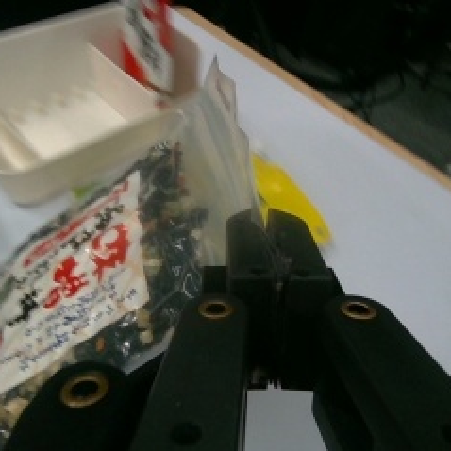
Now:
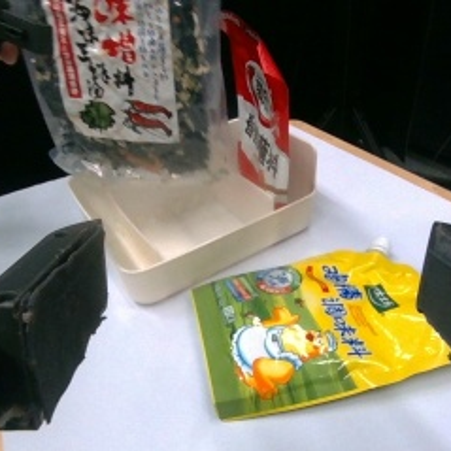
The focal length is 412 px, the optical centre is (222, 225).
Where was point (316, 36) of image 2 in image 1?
out of view
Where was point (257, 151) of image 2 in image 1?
[139, 45]
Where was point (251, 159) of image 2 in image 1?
[134, 52]
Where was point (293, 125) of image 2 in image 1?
[182, 15]
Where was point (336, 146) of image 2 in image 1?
[224, 41]
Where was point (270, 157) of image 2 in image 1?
[153, 53]
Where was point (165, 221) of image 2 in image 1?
[41, 117]
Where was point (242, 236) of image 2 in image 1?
[124, 136]
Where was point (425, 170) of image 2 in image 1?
[313, 71]
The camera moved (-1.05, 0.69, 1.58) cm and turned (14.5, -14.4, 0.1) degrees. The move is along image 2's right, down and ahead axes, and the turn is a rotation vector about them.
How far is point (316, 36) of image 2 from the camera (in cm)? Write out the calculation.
Match in image 1: out of view, so can't triangulate
Depth by eye ≈ 152.6 cm
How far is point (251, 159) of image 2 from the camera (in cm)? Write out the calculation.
Match in image 1: (134, 52)
Lens distortion: small
Corrected for the turn = (134, 52) rotated by (-14.5, 14.4, -0.1) degrees = (242, 168)
Disparity in x = 242 - 251 = -9 px, too small to triangulate
Depth by eye ≈ 42.6 cm
